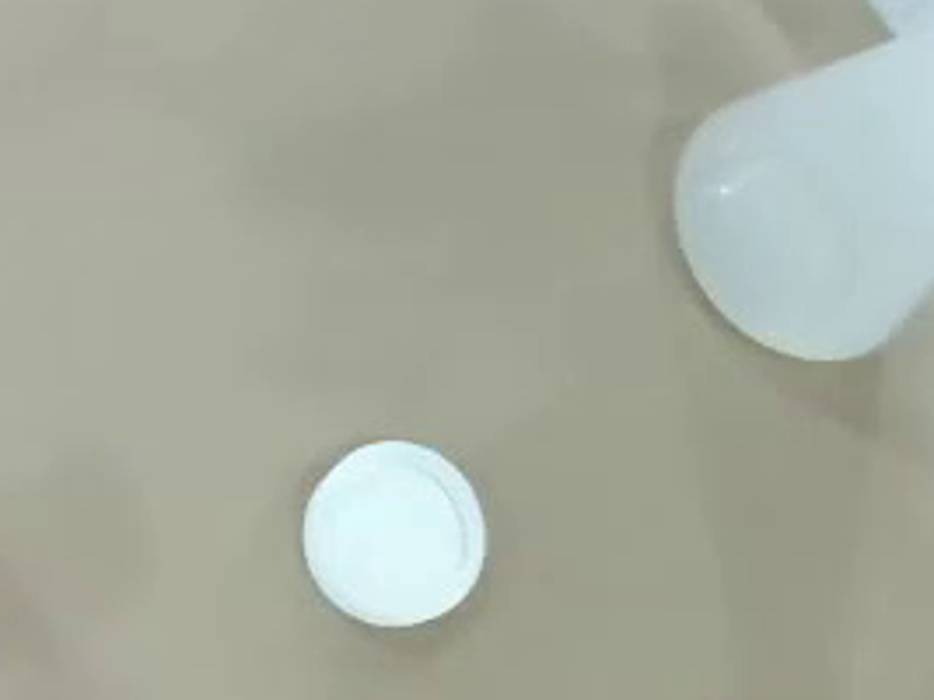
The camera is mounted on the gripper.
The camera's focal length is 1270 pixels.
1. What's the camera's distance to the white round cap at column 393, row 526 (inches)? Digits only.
14.3
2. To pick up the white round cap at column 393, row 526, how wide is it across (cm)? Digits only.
5.5
